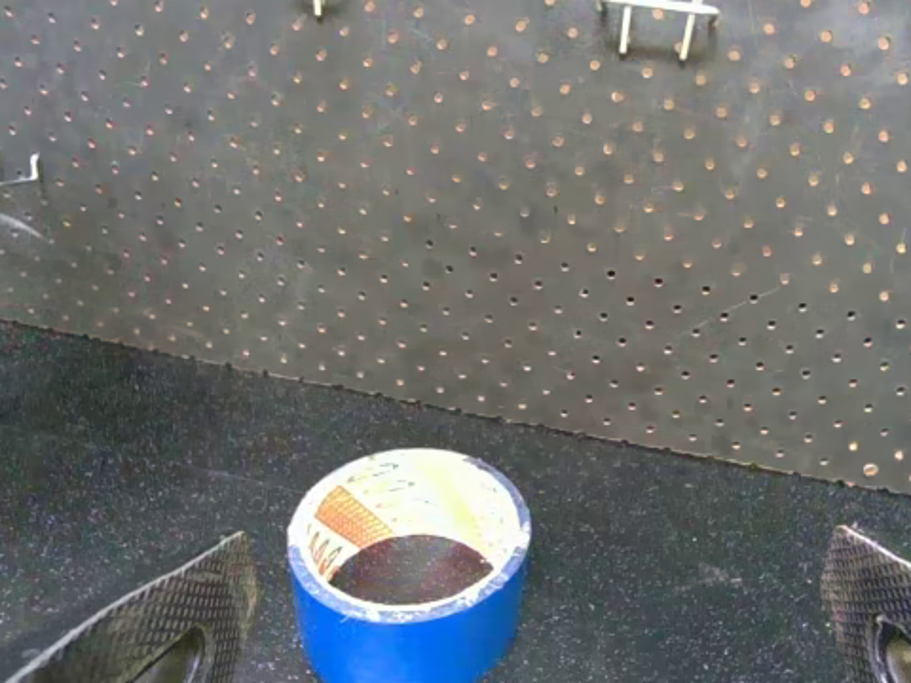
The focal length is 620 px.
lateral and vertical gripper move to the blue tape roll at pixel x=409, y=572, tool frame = 2.4 in left and 5.7 in down
